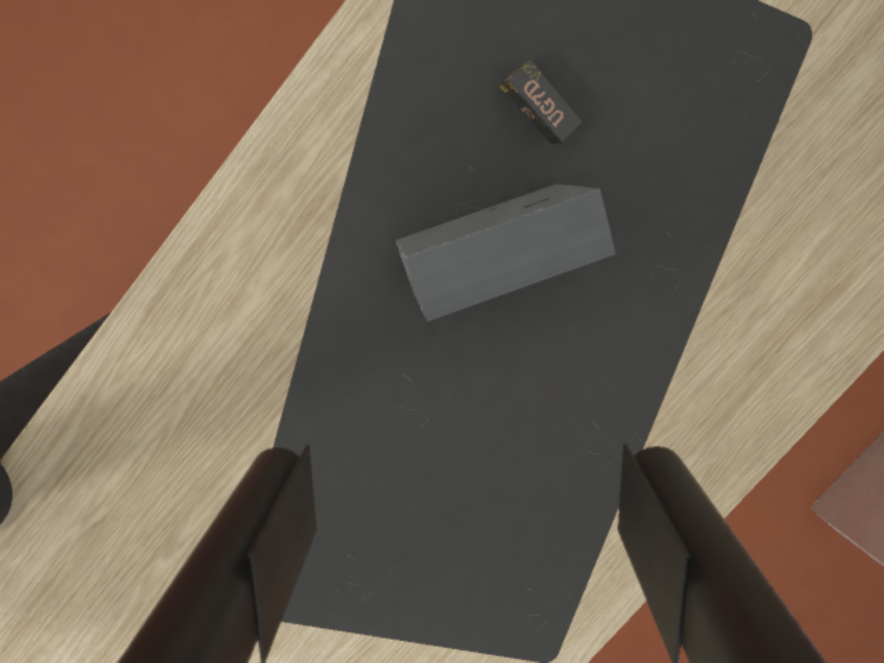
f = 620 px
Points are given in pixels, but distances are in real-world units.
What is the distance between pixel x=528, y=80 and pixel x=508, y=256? 12.5 centimeters.
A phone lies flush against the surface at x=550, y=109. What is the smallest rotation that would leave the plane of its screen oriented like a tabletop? 0 deg.
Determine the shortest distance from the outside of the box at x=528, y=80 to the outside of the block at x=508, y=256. 2.9 centimeters.
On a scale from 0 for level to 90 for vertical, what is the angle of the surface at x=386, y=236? 0 deg.
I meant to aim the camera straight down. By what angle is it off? 17 deg.
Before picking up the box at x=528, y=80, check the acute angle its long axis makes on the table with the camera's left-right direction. 45 deg.
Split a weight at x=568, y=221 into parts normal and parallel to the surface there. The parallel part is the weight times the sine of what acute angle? 0 deg.
